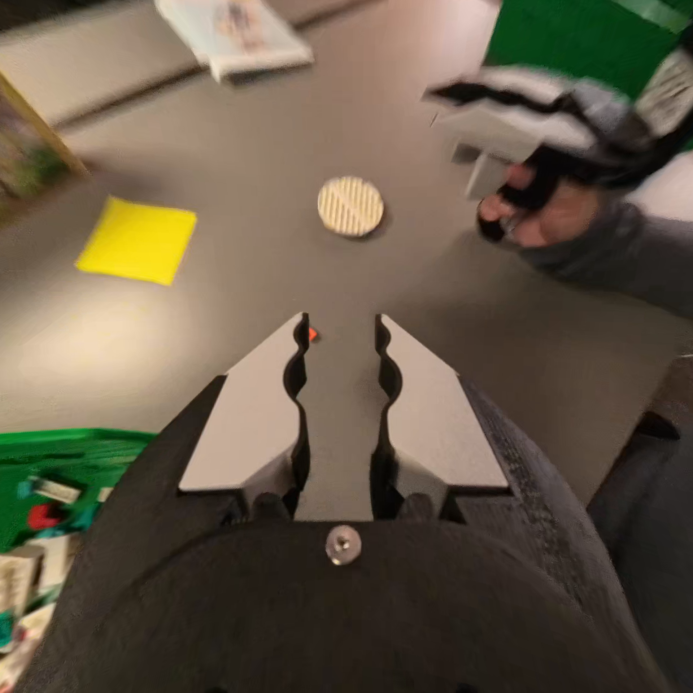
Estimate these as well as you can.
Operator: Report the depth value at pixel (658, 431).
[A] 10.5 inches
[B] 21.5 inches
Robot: A
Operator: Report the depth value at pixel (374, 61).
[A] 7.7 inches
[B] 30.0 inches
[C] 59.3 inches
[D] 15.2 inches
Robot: D
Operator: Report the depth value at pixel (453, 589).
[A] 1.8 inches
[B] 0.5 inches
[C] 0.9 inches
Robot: A
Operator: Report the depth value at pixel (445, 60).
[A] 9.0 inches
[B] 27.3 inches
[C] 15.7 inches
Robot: C
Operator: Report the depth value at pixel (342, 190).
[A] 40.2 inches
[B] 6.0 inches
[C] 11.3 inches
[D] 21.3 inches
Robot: C
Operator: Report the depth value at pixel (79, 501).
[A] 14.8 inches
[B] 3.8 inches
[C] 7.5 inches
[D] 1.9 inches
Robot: C
